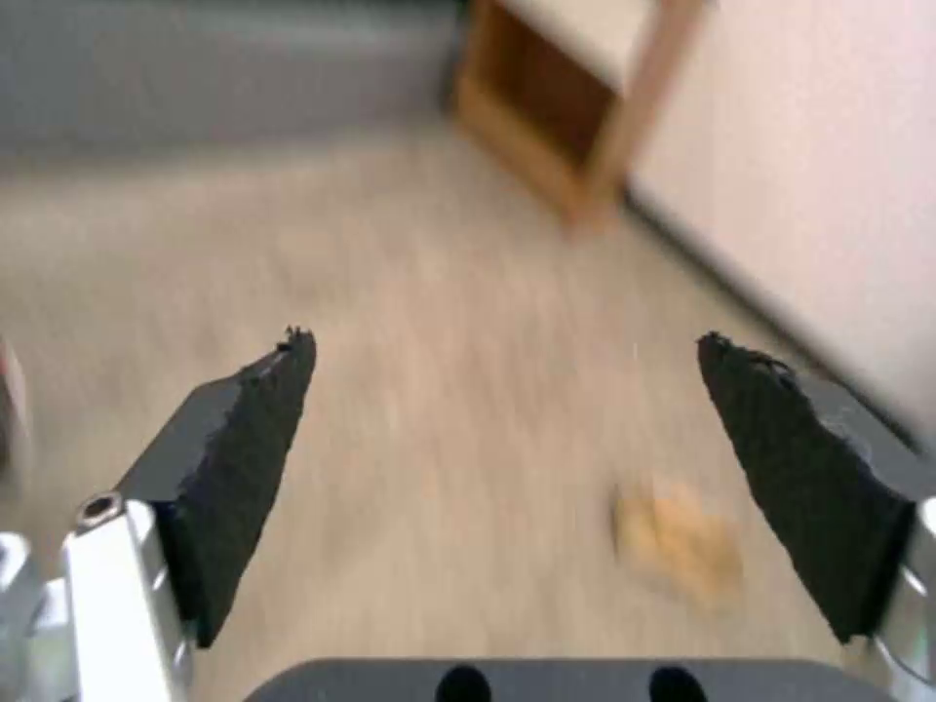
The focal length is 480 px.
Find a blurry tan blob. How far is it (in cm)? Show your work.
Location: (681, 542)
Endpoints: (609, 501), (742, 568)
Size in the image = sqrt((742 - 609)^2 + (568 - 501)^2) = 149 px
Physical size: about 20.7 cm
Depth = focal length * physical size / size in the image = 480 * 20.7 / 149 = 66.7 cm
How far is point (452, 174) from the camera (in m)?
0.945
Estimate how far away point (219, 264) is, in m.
0.604
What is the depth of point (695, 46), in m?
1.128
